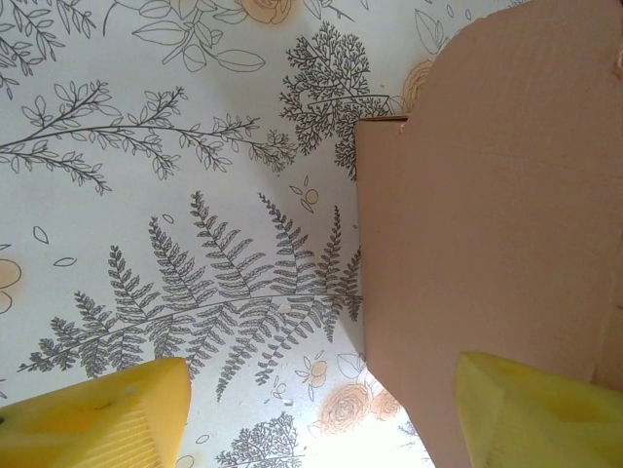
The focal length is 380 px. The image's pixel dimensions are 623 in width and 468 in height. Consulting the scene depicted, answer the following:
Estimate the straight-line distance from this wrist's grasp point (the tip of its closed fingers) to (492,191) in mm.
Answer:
73

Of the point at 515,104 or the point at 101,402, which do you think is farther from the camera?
the point at 515,104

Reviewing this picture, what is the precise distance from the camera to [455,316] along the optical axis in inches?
5.54

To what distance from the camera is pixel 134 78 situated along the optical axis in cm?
13.5

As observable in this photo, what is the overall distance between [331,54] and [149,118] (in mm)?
87

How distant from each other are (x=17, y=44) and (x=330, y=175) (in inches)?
5.02

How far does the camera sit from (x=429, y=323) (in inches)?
6.20

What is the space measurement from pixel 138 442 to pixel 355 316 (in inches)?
6.43

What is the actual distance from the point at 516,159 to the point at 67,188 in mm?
145

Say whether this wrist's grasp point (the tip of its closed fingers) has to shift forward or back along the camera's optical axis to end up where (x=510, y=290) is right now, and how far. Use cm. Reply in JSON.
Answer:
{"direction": "forward", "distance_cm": 2.0}

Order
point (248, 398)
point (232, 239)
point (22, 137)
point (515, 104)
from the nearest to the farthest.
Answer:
point (515, 104) → point (22, 137) → point (232, 239) → point (248, 398)

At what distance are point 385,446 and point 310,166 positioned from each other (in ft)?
0.69

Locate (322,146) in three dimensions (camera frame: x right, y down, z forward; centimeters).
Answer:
(0.4, -4.2, 18.4)

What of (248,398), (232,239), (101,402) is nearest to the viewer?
(101,402)

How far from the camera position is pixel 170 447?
8.4cm

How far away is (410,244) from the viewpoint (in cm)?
16.1

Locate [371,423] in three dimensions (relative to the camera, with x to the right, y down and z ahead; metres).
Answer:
(0.038, 0.128, 0.256)

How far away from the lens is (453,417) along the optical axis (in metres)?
0.15

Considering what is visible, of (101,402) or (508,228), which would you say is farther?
(508,228)

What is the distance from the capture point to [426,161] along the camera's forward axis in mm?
141

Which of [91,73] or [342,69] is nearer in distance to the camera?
[91,73]

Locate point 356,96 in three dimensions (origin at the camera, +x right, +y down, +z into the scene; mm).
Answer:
(21, -68, 187)

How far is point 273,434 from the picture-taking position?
0.21 meters

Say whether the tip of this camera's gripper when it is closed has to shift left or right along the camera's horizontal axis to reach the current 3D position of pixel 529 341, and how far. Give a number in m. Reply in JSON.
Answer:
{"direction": "right", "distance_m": 0.060}

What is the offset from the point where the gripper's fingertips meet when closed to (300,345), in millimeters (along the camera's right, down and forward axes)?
(-10, 26, 112)

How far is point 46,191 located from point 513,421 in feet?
0.49

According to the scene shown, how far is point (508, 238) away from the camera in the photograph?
111 mm
